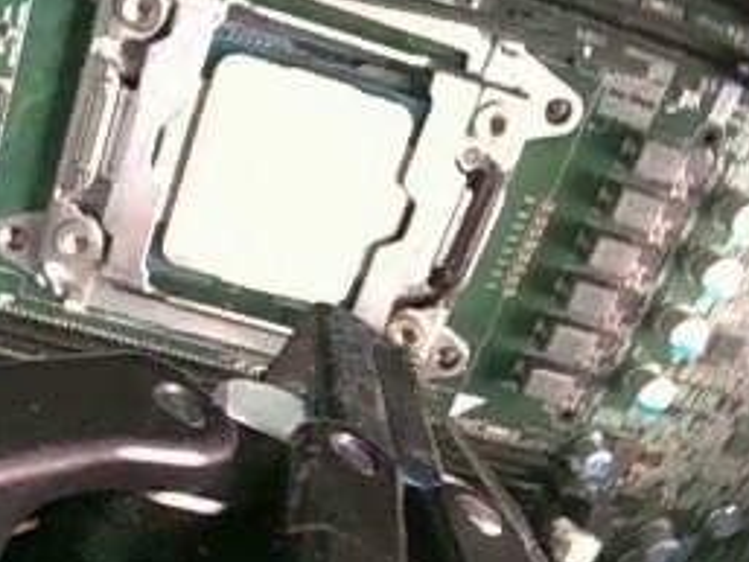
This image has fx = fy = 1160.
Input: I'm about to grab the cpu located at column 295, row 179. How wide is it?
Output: 1.7 inches
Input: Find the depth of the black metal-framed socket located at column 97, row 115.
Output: 8.5 inches
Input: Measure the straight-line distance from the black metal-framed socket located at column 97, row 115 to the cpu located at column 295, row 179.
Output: 1.5 inches
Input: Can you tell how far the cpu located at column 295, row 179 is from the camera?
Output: 8.7 inches
